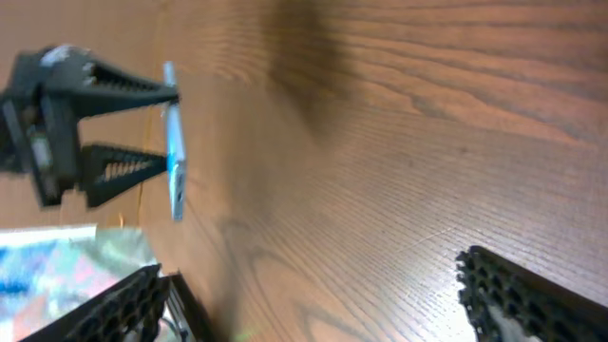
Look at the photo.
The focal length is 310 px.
Query: Tell me the distance between the camera and the spot at pixel (521, 327). Give it in meters. Just the number.
Result: 0.062
Query: Let me know whether the spot at pixel (392, 296) is farther from the camera than 0.42m. (yes/no)
Result: no
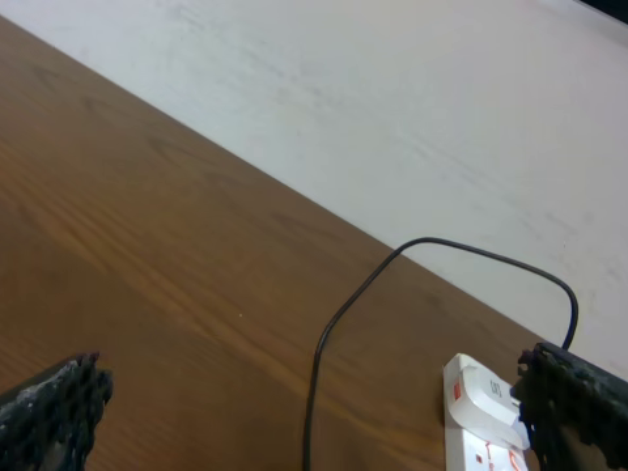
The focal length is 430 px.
Query: Tell me the distance between the camera and the spot at pixel (558, 196). Give it in meters. Just the number.
Result: 0.559
Query: Let me know whether the spot at pixel (208, 399) is farther from the camera than 0.2m. (yes/no)
Result: yes
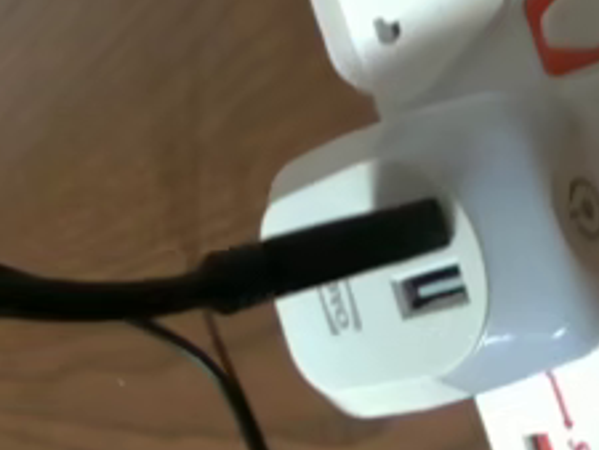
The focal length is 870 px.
Query: Tell me the distance between the camera and the spot at pixel (405, 153). Give it in meters. Just the number.
Result: 0.133
Query: Let me know whether the spot at pixel (6, 331) is farther from the camera than 0.2m. (yes/no)
Result: yes
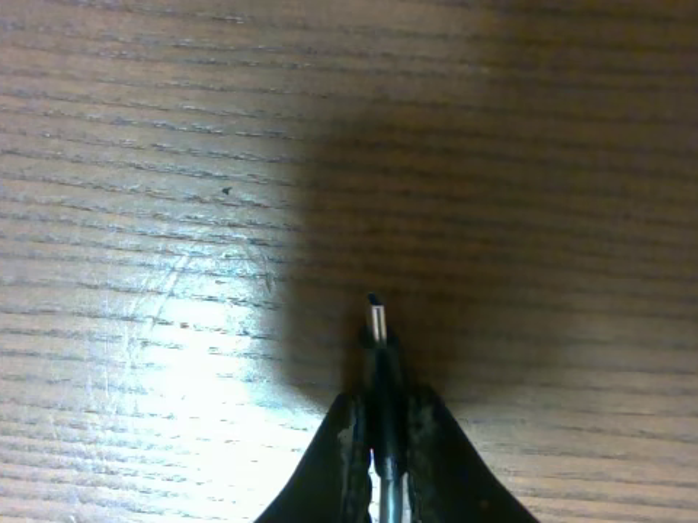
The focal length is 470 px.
Query: Tell me the distance between the camera and the spot at pixel (662, 202). Give it in meters. Just the number.
Result: 0.082
Query: Let me know whether the spot at pixel (355, 82) is farther from the camera than 0.1m. (yes/no)
Result: no
